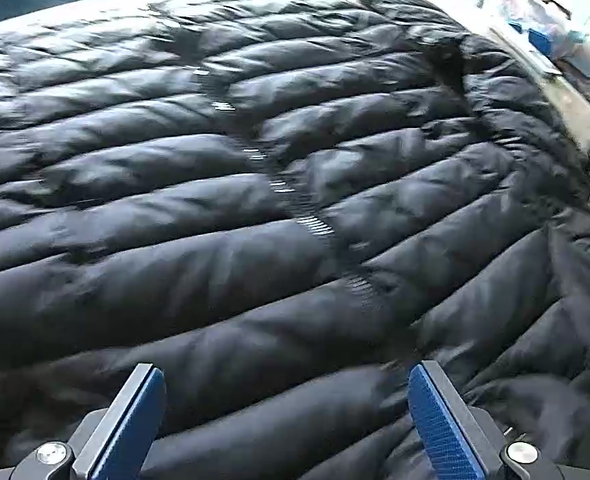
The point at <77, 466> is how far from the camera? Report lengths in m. Around 0.065 m.
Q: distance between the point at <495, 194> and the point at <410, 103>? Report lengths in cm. Estimated: 11.3 cm.
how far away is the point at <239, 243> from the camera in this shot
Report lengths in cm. It's about 21.6 cm away.
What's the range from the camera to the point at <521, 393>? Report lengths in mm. Somewhere near 198 mm.
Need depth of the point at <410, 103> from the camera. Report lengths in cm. Somewhere near 34.4 cm.
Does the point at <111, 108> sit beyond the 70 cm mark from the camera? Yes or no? no
